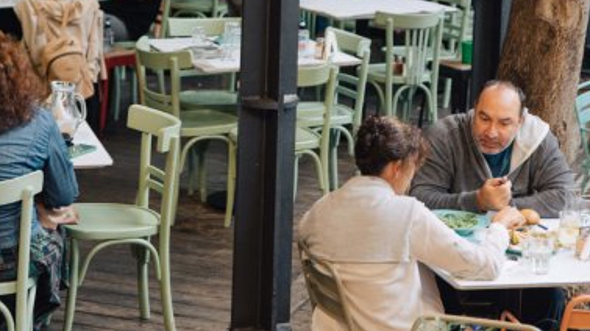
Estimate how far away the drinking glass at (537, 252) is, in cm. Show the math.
Edges: (537, 230), (537, 274)
True size ≈ 14.3 cm
Apparent size = 274 - 230 = 44 px
Focal length ≈ 1570 px
Depth = focal length × true size / apparent size = 1570 × 14.3 / 44 = 510.2 cm
